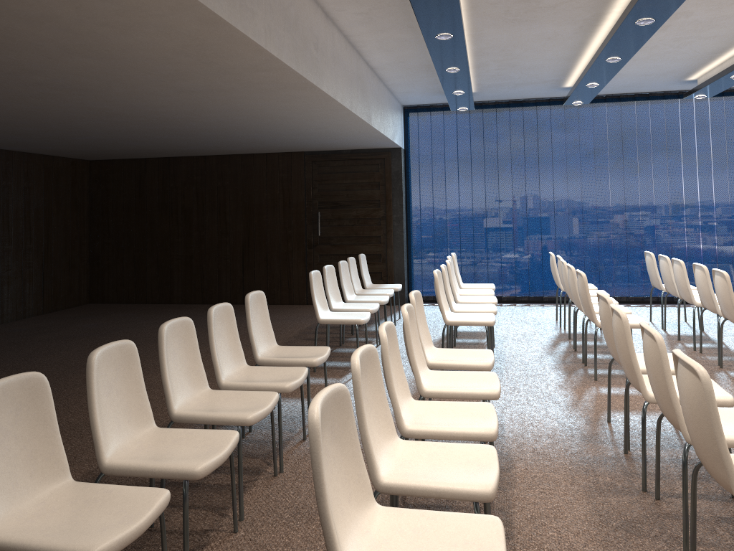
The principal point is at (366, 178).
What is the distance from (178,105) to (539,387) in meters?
3.97

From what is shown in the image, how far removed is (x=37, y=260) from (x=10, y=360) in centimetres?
338

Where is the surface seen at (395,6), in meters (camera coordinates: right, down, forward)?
(0.24, -1.43, 5.24)

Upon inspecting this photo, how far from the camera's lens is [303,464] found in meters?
3.63

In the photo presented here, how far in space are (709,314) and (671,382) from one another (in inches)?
258

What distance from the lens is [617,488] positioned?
3230mm

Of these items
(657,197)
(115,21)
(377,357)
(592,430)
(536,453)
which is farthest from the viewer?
(657,197)

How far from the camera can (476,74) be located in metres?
7.90

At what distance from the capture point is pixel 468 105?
8.87 m

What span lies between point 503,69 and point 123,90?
179 inches

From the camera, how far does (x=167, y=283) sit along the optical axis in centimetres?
1049

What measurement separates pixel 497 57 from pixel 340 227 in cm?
410

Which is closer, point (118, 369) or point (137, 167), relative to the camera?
point (118, 369)

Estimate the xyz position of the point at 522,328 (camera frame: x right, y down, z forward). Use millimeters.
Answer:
(1891, 1825, 7622)

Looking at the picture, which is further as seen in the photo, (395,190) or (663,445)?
(395,190)

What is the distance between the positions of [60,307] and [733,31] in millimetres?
9971

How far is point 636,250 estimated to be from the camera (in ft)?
30.7

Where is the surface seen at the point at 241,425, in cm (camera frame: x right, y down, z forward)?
(-61, 119, 304)

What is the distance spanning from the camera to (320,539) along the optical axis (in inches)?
110

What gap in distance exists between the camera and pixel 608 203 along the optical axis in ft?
31.1

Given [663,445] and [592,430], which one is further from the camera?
[592,430]

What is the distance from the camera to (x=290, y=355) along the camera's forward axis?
4441 mm

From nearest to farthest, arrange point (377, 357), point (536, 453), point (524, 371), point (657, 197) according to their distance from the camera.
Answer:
1. point (377, 357)
2. point (536, 453)
3. point (524, 371)
4. point (657, 197)
